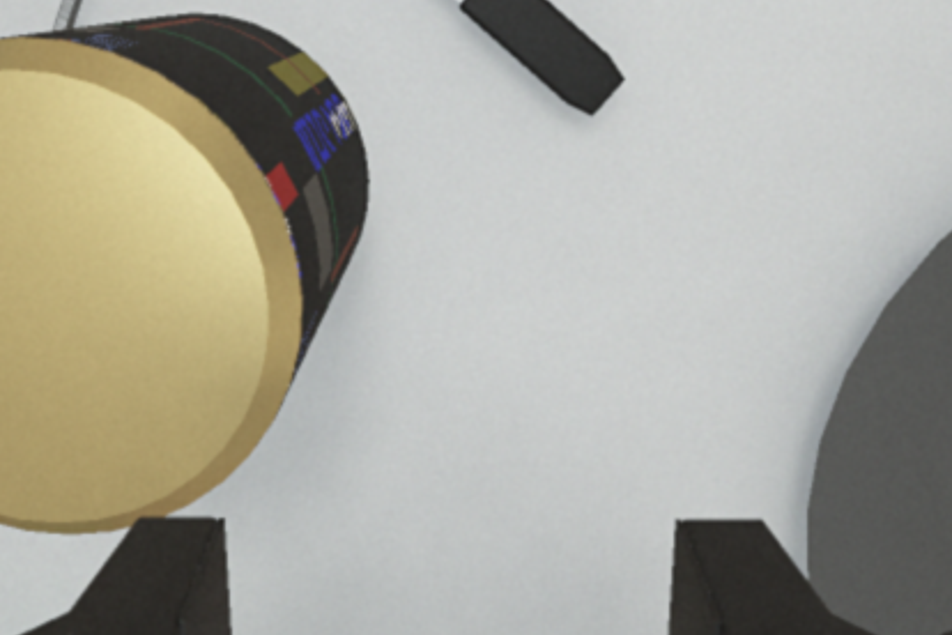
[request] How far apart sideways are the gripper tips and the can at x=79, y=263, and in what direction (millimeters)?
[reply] 52 left
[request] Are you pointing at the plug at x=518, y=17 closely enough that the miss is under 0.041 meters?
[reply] nope
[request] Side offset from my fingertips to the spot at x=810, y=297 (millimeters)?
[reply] 84 right
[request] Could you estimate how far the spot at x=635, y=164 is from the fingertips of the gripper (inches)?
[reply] 6
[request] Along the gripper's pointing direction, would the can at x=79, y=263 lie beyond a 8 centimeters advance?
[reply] nope
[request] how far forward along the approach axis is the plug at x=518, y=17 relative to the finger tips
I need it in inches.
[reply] 5
